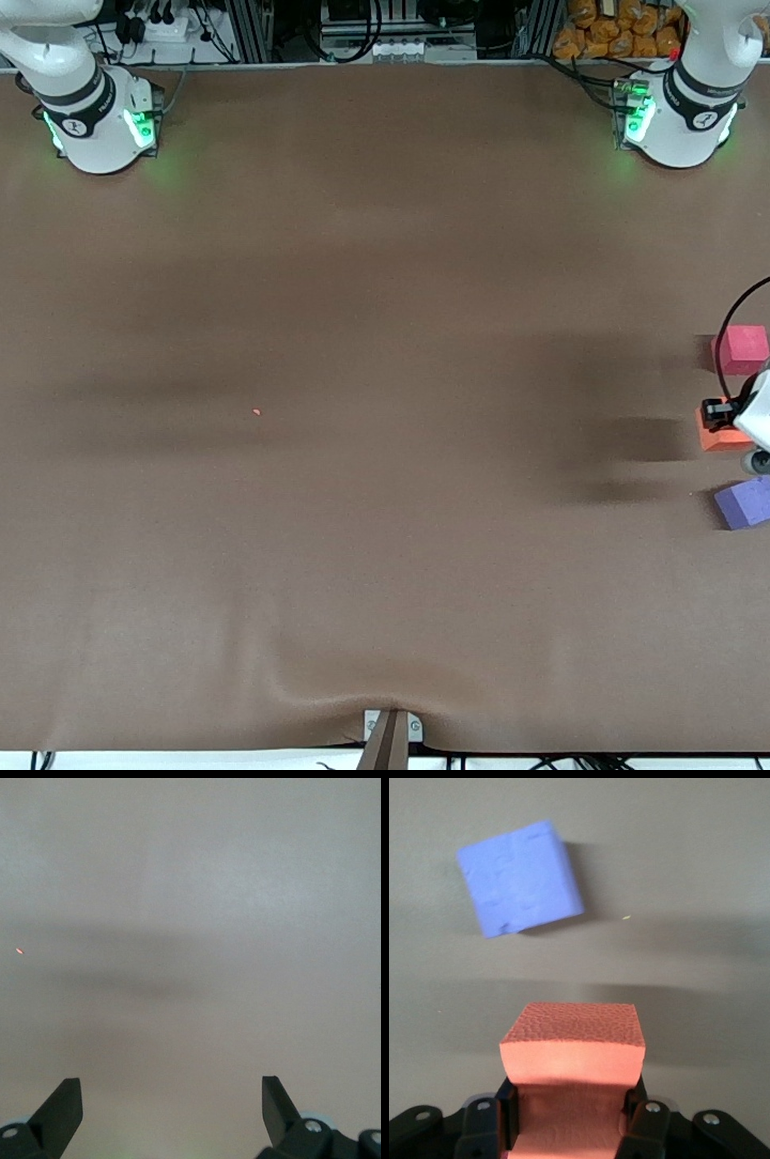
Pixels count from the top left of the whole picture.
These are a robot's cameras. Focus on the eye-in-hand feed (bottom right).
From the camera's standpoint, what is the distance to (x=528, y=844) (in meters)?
0.19

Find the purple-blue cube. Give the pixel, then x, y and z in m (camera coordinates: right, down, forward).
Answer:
[521, 879], at (-0.035, -0.055, 0.199)

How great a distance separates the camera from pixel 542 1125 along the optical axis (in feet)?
0.46

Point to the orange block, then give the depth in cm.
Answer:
(573, 1042), 13.5 cm

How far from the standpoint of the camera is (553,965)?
26.9cm

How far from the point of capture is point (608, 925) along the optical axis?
0.846 ft

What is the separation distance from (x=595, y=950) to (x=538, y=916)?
0.241 feet

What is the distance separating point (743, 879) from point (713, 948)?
0.06 m

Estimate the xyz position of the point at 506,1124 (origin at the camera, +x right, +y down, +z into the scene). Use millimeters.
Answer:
(-28, 60, 124)

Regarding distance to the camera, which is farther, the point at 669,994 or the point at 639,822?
the point at 669,994

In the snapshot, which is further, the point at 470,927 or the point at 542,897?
the point at 470,927

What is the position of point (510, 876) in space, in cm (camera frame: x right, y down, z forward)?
(-4.2, -5.7, 19.9)

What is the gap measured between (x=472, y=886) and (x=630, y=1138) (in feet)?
0.56

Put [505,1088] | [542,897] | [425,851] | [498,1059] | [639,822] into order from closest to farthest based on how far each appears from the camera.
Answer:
[505,1088] → [542,897] → [639,822] → [425,851] → [498,1059]

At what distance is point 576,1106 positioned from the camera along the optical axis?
0.14 m

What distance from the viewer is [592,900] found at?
25.6 centimetres

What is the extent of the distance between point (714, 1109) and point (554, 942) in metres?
0.20

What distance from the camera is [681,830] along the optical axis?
23.8 cm

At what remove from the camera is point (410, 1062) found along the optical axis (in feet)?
0.99
